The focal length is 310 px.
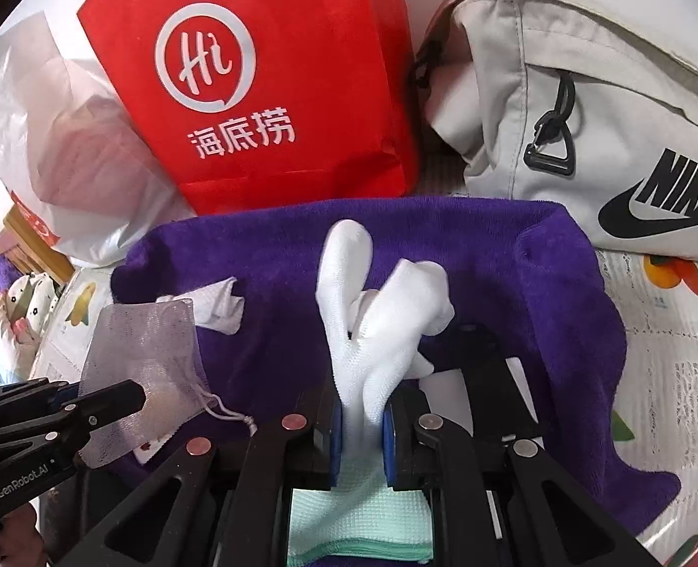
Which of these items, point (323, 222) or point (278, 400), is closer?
point (278, 400)

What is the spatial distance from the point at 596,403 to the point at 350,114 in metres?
0.205

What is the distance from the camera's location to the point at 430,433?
7.2 centimetres

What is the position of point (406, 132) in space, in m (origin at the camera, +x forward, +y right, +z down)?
(0.191, 0.039, -0.104)

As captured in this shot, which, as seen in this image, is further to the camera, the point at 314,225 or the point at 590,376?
the point at 314,225

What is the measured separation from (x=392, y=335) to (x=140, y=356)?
0.138m

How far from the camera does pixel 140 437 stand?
0.141 m

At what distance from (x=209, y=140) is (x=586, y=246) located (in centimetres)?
26.7

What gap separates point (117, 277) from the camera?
8.05 inches

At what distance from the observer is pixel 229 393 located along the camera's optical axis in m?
0.176

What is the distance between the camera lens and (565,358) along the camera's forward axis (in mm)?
120

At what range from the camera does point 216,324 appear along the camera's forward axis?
0.670ft

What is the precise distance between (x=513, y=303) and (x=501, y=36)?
0.528 ft

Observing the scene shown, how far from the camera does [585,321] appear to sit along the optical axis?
118mm

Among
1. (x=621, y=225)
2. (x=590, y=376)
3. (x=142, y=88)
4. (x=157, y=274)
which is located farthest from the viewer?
(x=157, y=274)

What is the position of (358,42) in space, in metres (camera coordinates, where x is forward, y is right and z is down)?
(0.128, 0.004, -0.129)

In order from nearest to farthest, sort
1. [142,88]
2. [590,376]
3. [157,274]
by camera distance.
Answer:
1. [590,376]
2. [142,88]
3. [157,274]

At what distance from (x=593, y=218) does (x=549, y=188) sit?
0.040 metres

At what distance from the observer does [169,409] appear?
152mm

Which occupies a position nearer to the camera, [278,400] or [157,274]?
[278,400]

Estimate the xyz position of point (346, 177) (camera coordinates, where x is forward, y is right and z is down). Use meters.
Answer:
(0.207, -0.002, -0.074)

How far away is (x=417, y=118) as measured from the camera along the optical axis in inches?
8.10

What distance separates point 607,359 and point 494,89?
0.165m
